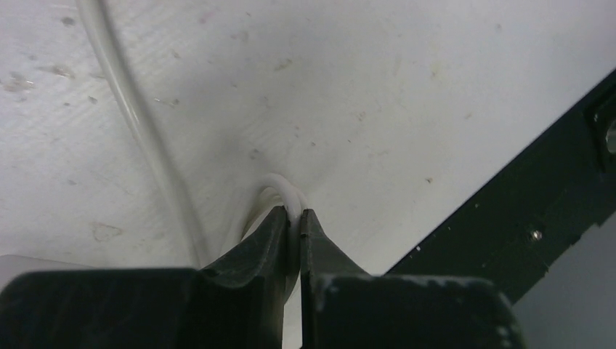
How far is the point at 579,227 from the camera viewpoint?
28.9 centimetres

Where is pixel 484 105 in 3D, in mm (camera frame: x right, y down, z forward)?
(122, -50, 214)

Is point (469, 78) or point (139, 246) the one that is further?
point (469, 78)

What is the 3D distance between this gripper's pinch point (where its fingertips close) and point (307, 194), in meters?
0.04

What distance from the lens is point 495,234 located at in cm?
25.3

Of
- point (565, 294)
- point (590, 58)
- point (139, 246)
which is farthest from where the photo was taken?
point (565, 294)

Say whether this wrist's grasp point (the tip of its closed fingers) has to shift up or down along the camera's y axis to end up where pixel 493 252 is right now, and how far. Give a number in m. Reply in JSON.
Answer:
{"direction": "down", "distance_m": 0.044}

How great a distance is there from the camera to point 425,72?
0.626 feet

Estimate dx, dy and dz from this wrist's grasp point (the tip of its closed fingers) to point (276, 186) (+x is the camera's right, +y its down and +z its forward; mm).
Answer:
(-12, -12, 27)

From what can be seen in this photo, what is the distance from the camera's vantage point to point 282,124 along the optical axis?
17.0cm

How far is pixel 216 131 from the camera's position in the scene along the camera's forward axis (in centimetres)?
16.0

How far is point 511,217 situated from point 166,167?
0.846 ft

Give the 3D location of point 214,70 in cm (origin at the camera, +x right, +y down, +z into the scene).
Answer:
(-4.4, -5.2, 15.1)

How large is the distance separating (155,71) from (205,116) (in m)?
0.03

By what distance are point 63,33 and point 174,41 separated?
43 millimetres

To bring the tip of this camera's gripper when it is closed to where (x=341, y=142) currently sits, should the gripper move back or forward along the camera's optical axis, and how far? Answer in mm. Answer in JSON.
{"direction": "forward", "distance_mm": 36}

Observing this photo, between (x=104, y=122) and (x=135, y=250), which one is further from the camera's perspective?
(x=135, y=250)

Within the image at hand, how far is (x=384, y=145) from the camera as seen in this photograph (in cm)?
19.6

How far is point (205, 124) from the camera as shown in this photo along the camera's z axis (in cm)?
15.7

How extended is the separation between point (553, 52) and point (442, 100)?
0.328 feet

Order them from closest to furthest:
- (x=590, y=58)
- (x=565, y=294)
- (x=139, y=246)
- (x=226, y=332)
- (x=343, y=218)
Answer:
(x=226, y=332)
(x=139, y=246)
(x=343, y=218)
(x=590, y=58)
(x=565, y=294)

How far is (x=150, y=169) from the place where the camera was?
0.15m

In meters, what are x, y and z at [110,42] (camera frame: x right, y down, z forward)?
(-0.085, -0.059, 0.134)

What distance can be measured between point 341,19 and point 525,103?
15.6 centimetres

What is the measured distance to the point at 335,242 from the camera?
0.670 feet

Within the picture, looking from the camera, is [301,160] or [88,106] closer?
[88,106]

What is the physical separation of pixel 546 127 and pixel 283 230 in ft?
0.79
